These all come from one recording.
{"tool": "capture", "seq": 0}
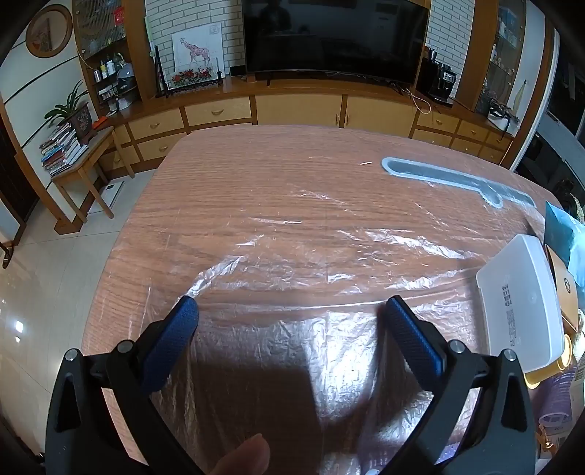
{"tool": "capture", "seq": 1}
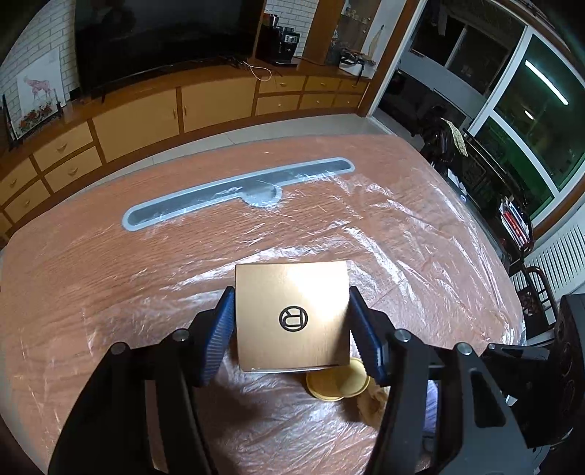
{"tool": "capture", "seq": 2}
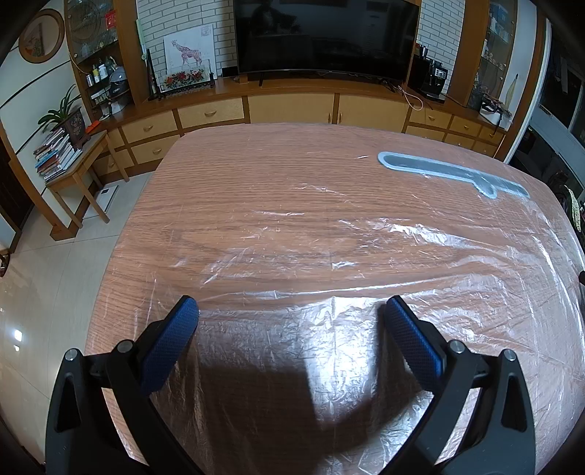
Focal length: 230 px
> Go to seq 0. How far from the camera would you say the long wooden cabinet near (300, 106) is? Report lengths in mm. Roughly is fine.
1197 millimeters.
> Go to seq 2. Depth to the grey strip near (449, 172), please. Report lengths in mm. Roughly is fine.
184 millimeters.
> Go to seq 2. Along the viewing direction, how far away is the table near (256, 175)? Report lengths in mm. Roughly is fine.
170 millimeters.
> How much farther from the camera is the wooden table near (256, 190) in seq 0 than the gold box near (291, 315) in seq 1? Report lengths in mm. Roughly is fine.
60 millimeters.
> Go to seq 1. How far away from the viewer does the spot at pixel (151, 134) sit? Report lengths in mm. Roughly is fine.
1086 millimeters.
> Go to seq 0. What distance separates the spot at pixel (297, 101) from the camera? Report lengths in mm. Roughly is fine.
1171 millimeters.
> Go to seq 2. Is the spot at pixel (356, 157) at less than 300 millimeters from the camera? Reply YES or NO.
YES.
